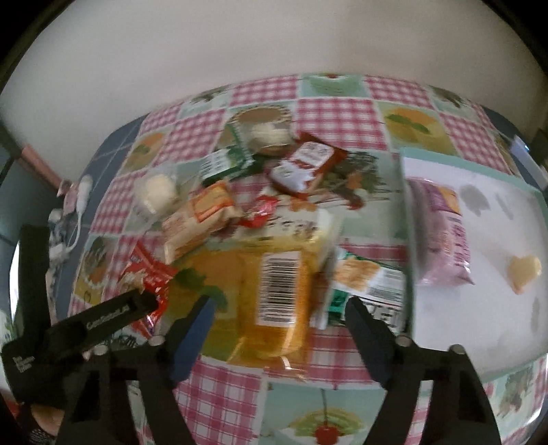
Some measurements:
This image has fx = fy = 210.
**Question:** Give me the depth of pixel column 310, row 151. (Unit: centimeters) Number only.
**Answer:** 20.6

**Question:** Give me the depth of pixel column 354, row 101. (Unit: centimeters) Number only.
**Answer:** 26.4

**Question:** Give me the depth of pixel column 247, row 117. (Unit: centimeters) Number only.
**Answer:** 29.4

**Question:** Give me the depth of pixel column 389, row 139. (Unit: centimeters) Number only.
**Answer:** 22.6

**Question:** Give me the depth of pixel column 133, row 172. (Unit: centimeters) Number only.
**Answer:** 31.7

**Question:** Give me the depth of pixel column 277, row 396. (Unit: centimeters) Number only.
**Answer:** 14.1

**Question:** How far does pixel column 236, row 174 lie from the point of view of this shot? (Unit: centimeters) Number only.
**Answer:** 23.3

